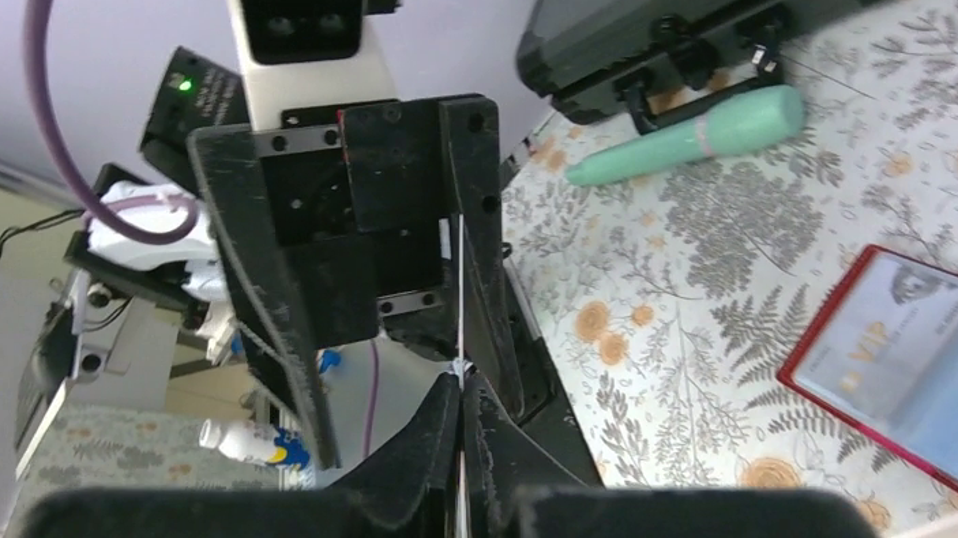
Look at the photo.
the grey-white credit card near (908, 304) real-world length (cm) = 9.6
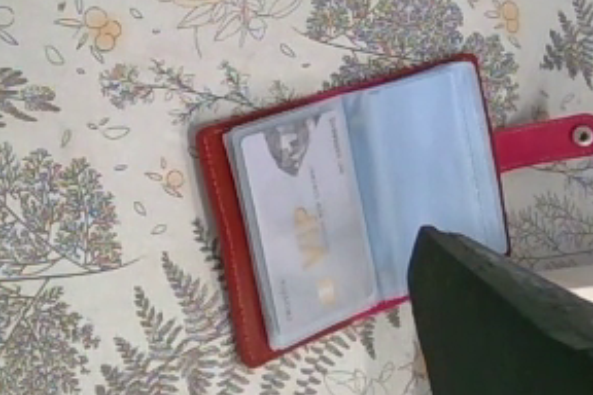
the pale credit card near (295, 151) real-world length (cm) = 9.4
